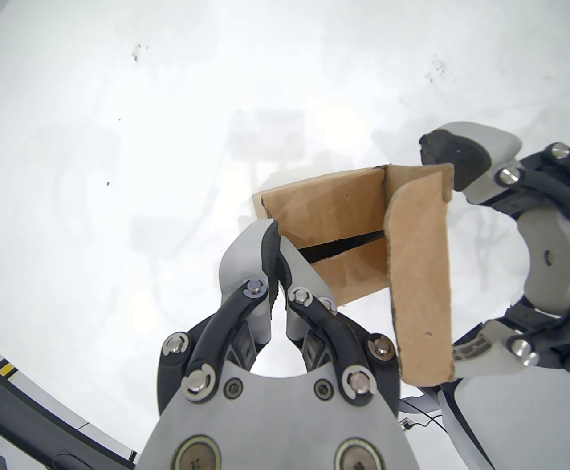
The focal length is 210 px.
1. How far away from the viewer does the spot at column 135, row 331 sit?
Roughly 0.232 m from the viewpoint.
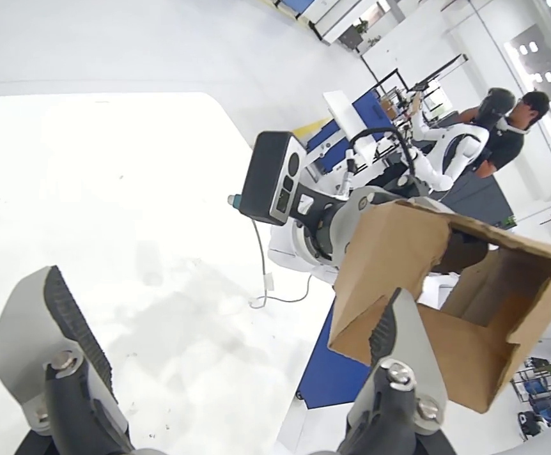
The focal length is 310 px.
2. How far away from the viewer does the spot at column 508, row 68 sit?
Roughly 6.393 m from the viewpoint.
